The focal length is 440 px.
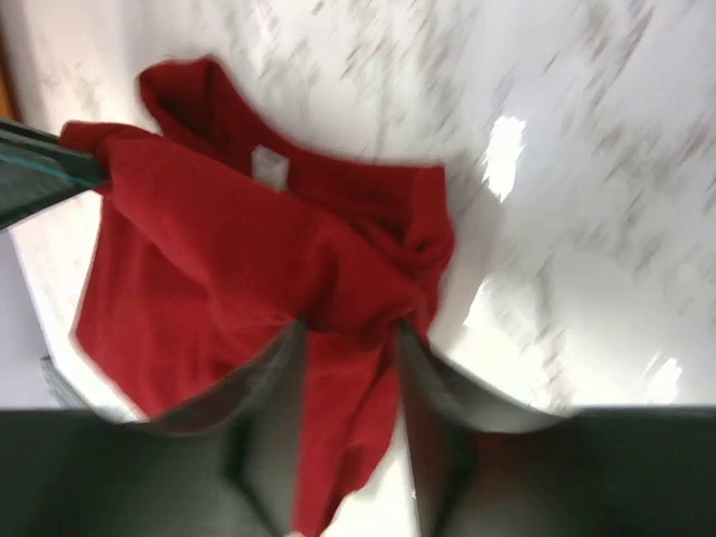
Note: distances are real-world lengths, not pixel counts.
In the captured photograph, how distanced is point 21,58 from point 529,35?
0.424 m

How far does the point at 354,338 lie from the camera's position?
0.166m

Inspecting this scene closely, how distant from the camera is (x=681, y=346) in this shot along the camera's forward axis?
134mm

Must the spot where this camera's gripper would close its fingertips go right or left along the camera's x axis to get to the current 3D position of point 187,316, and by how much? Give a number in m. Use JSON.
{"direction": "left", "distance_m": 0.077}

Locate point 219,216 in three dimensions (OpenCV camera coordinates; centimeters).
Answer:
(-5.1, -2.0, 16.5)

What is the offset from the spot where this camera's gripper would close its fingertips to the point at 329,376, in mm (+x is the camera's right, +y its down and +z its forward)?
(-9, 22, 25)

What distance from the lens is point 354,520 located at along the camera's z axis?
0.290 meters

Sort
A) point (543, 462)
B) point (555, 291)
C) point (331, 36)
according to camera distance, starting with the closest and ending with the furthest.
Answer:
point (543, 462), point (555, 291), point (331, 36)

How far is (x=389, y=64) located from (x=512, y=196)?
0.219ft

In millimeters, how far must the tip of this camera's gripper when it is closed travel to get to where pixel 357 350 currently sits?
20

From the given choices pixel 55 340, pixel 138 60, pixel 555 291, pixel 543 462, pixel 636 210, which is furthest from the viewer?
pixel 55 340

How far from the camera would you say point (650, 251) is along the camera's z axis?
5.14 inches

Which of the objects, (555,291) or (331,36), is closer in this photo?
(555,291)

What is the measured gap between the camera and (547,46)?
129 millimetres

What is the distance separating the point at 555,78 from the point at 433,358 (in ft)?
0.303

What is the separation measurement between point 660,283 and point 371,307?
9.3cm

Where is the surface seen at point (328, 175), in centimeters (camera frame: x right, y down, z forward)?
(-1.2, -4.2, 19.2)

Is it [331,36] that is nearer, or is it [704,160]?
[704,160]

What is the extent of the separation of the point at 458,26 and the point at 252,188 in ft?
0.304

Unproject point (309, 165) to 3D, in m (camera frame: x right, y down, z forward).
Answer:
(-0.021, -0.047, 0.198)

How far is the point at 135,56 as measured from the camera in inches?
10.35

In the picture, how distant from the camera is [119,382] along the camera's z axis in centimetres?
24.3

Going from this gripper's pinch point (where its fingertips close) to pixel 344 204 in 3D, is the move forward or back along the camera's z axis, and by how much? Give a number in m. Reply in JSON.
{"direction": "forward", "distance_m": 0.037}

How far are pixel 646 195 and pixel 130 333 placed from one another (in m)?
0.229

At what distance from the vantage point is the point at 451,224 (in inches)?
6.58

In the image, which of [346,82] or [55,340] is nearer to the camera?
[346,82]

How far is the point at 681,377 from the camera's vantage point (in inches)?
5.40
